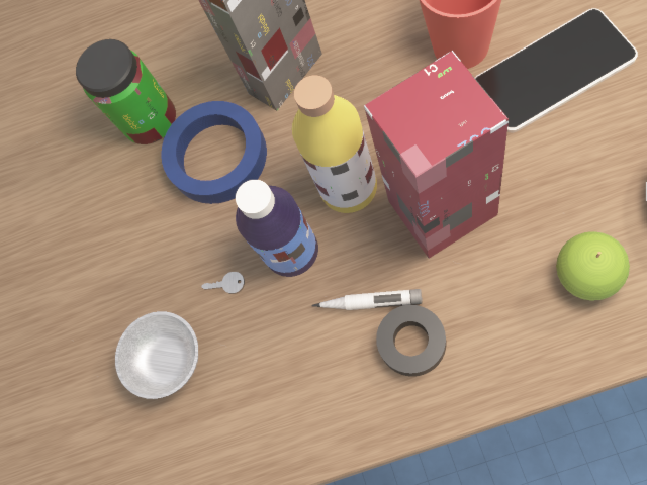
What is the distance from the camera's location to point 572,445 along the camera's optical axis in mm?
1270

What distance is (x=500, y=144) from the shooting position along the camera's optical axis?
0.565 m

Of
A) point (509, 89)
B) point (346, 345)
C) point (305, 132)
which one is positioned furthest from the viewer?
point (509, 89)

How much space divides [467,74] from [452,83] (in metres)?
0.013

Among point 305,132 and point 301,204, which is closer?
point 305,132

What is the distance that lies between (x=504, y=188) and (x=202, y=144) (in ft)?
1.054

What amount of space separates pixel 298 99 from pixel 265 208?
9.3 cm

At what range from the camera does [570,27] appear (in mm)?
753

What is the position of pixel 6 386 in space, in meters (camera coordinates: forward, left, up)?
(0.747, 0.321, -0.146)

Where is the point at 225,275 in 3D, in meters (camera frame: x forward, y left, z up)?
(0.739, 0.098, -0.033)

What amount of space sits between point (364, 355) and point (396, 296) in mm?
63

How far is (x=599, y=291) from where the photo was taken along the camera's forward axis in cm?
63.1

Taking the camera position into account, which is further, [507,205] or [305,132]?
[507,205]

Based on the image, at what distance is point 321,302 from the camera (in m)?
0.706

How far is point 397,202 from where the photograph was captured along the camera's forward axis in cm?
68.4

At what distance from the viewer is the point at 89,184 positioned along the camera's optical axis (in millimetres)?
807

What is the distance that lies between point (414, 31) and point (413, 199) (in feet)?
0.921

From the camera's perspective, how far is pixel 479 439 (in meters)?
1.301

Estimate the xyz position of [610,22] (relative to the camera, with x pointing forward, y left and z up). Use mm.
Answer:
(747, -290, 223)

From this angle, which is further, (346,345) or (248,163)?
(248,163)

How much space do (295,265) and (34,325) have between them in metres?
0.286

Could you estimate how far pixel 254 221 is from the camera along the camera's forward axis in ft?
2.040

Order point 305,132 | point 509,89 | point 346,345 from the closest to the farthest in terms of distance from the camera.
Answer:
point 305,132 → point 346,345 → point 509,89
